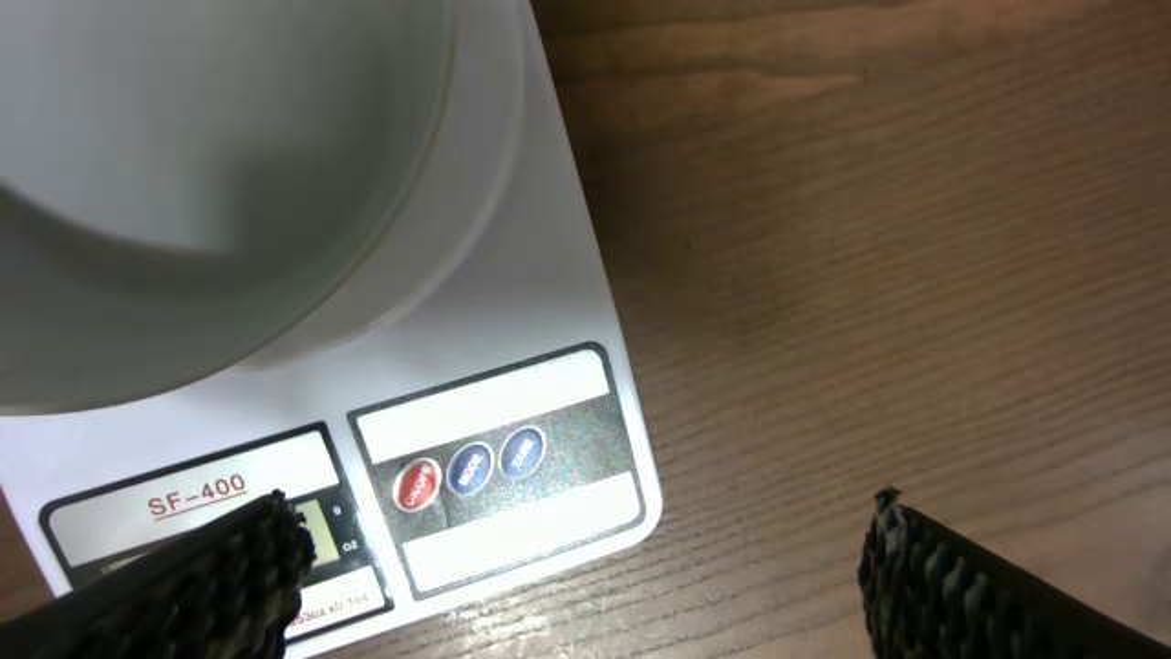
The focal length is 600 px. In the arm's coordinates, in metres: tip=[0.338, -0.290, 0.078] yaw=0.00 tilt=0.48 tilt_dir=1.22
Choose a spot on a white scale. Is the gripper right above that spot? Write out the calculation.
White scale: at (549, 257)
Where the gripper would land: (543, 454)
Error right in the picture: about 0.001 m
Error up in the picture: about 0.052 m
Picture right, in the arm's axes = (cos(yaw), sin(yaw)) = (cos(0.00), sin(0.00)) = (1.000, 0.000)
Picture up, in the arm's axes = (-sin(yaw), cos(yaw)) = (0.000, 1.000)
Move = error right * picture right + error up * picture up = 0.001 * (1.000, 0.000) + 0.052 * (0.000, 1.000) = (0.001, 0.052) m
New position = tip + move = (0.338, -0.290) + (0.001, 0.052) = (0.339, -0.238) m
Length of the move = sqrt(0.001^2 + 0.052^2) = 0.052 m
Lined up (within 0.02 m)? 0.052 >= 0.02, so no
